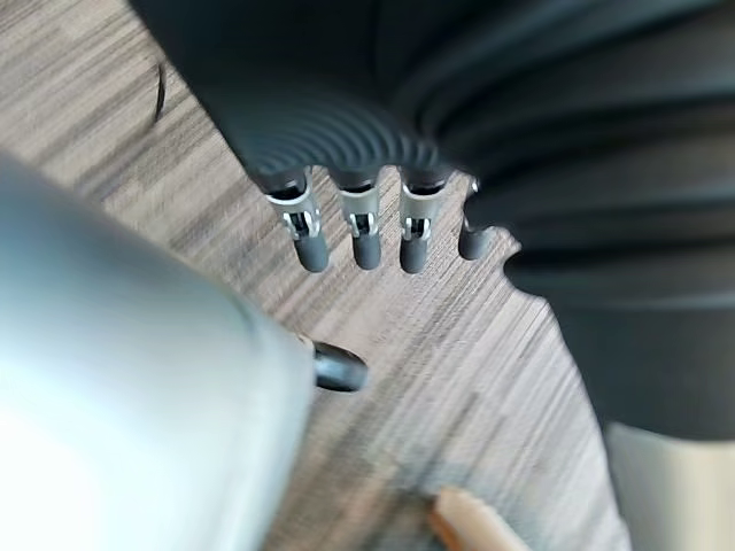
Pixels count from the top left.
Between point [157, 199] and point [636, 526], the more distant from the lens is point [157, 199].
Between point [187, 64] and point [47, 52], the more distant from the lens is point [47, 52].
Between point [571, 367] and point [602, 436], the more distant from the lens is point [571, 367].
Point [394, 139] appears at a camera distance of 3.2 in.
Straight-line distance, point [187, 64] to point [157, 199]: 21.9 in.
